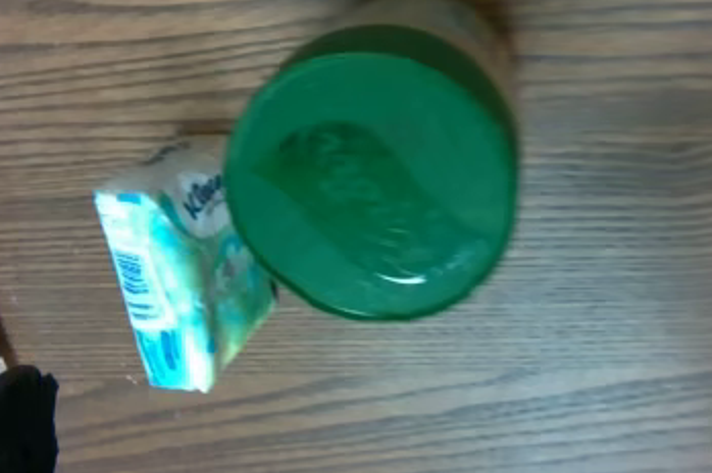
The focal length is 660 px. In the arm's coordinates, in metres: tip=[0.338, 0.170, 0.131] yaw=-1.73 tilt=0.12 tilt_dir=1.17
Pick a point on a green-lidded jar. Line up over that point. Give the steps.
Green-lidded jar: at (372, 168)
Where the gripper would land: (434, 224)
Offset right in the image: about -0.013 m
Offset up in the image: about 0.012 m
Image right, in the arm's axes = (cos(yaw), sin(yaw)) = (cos(-1.73), sin(-1.73)) = (-0.159, -0.987)
Image up, in the arm's axes = (-sin(yaw), cos(yaw)) = (0.987, -0.159)
Move = offset right * image right + offset up * image up = -0.013 * (-0.159, -0.987) + 0.012 * (0.987, -0.159) = (0.014, 0.011) m
Target = tip + move = (0.338, 0.170) + (0.014, 0.011) = (0.352, 0.181) m
Length of the move = sqrt(0.014^2 + 0.011^2) = 0.018 m
Lined up to begin with (within 0.02 m)? 0.018 < 0.02, so yes
